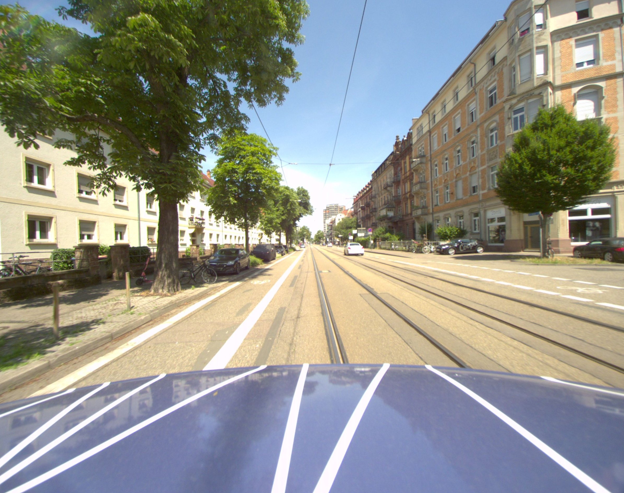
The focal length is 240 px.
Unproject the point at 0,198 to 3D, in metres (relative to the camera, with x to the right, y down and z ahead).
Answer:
(-14.85, -2.30, 10.94)

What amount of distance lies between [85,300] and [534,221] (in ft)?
93.3

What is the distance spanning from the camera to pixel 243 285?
10012 mm

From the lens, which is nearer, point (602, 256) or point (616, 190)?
point (602, 256)

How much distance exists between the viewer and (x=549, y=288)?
7611 millimetres

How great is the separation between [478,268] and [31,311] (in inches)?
681

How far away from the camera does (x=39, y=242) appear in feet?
41.5

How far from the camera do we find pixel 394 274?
11.1m

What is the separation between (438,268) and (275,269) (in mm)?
9674

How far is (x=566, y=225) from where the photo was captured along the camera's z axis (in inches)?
725

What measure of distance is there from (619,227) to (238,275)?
26258mm

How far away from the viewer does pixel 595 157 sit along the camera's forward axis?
42.3ft

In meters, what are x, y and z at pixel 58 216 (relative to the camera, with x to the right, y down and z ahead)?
(-14.82, -1.77, 13.50)

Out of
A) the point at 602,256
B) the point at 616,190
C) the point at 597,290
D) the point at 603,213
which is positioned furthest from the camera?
the point at 603,213

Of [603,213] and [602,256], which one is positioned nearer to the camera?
[602,256]

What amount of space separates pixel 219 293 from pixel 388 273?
7.79m

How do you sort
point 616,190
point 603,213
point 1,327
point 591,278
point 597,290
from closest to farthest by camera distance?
point 1,327 < point 597,290 < point 591,278 < point 616,190 < point 603,213

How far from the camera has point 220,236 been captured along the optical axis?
38.6 m

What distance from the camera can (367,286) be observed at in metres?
8.56

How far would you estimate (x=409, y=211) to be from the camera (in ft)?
137

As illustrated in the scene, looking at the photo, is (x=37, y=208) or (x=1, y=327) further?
(x=37, y=208)

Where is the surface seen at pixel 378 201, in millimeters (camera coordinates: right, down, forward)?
(16575, -11168, 60041)

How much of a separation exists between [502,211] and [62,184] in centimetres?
3311
